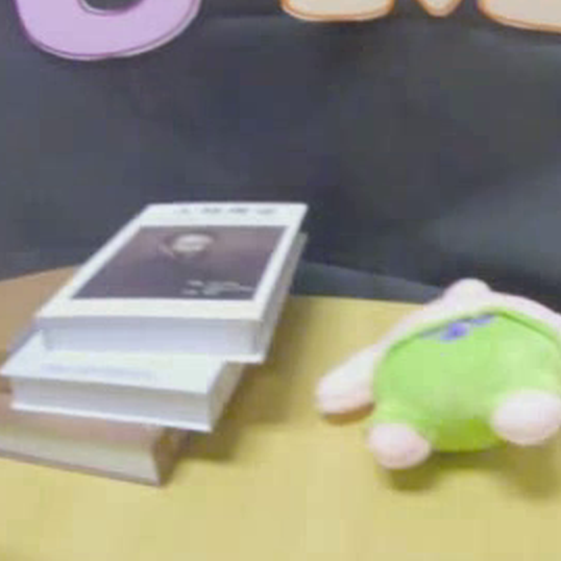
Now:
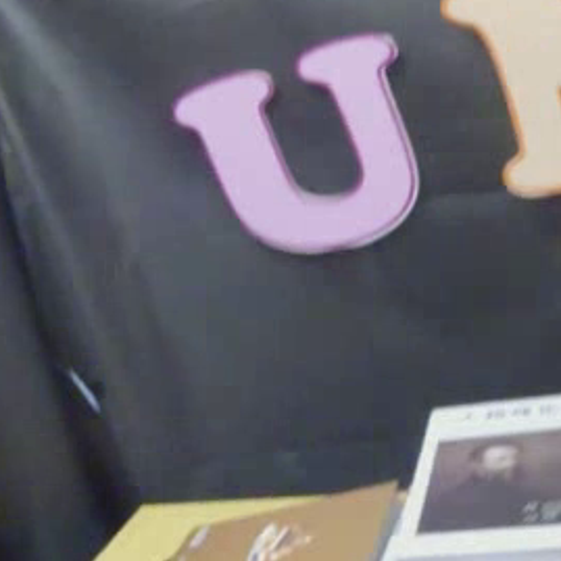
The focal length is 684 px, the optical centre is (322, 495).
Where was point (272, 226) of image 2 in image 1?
[50, 33]
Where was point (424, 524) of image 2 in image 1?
[84, 290]
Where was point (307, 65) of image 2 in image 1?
out of view
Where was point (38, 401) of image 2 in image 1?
out of view
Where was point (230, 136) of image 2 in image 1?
out of view
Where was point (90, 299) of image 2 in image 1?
out of view
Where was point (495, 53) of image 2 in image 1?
out of view
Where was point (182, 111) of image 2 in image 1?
out of view
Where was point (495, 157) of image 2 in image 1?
out of view
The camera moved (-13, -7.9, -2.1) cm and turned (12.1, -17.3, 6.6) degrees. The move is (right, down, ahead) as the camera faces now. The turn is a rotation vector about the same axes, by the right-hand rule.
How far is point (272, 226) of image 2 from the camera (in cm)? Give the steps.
In image 1: (50, 33)
Lens distortion: too large to triangulate
Depth ~ 88.8 cm
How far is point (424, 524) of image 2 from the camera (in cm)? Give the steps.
In image 1: (84, 290)
Lens distortion: too large to triangulate
Depth ~ 58.3 cm
